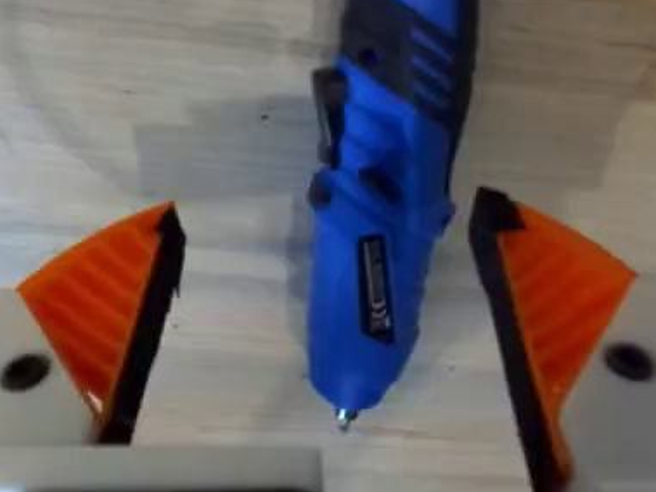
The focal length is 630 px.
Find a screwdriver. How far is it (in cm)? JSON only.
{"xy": [388, 155], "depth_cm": 21.5}
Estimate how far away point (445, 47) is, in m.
0.202
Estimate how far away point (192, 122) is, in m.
0.244
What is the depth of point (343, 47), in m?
0.207
